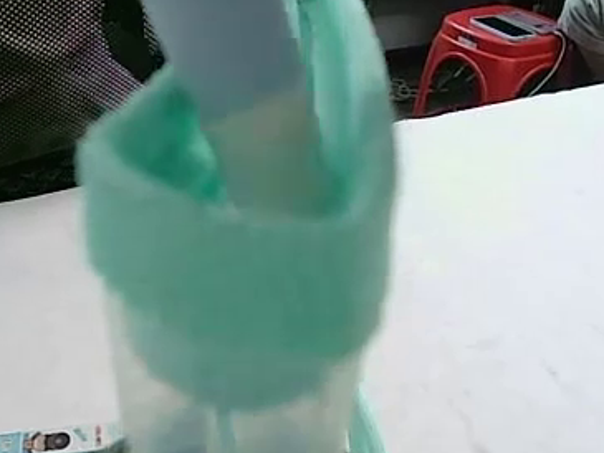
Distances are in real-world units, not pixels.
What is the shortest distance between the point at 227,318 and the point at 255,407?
11 millimetres

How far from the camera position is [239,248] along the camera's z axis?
6.8 centimetres

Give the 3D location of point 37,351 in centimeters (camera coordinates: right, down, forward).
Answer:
(-13.6, 6.4, 37.3)

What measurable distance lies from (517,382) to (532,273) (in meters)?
0.104

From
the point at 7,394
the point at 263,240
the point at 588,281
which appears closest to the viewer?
the point at 263,240

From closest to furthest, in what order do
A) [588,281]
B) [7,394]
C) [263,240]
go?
[263,240] → [7,394] → [588,281]

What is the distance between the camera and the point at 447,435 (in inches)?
13.53

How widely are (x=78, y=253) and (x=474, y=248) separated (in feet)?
0.815

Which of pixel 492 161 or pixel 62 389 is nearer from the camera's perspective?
pixel 62 389

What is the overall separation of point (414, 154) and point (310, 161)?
0.521m

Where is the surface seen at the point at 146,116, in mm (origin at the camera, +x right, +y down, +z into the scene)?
(-16, -11, 78)

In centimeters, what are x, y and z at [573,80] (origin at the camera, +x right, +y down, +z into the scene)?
(61.9, -33.2, 178.7)

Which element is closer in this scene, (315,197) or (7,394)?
(315,197)

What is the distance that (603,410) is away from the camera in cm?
36.5

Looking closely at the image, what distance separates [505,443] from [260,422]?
0.968 feet

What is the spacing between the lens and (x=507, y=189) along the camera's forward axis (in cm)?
55.6

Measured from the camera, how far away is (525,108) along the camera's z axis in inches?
27.07

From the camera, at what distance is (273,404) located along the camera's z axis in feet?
0.243

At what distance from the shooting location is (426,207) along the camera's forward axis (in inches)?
20.67

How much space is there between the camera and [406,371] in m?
0.379

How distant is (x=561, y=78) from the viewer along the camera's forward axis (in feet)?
5.881

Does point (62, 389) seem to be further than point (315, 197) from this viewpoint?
Yes

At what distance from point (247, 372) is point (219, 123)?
0.082ft
